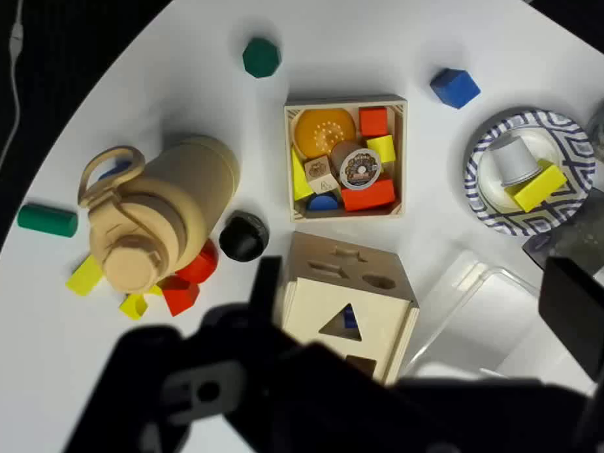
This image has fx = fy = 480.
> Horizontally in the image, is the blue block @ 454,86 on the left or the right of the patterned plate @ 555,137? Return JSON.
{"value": "left"}
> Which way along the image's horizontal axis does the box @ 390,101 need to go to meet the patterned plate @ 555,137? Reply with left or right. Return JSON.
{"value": "right"}
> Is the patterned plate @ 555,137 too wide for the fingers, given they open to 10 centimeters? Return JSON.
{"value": true}
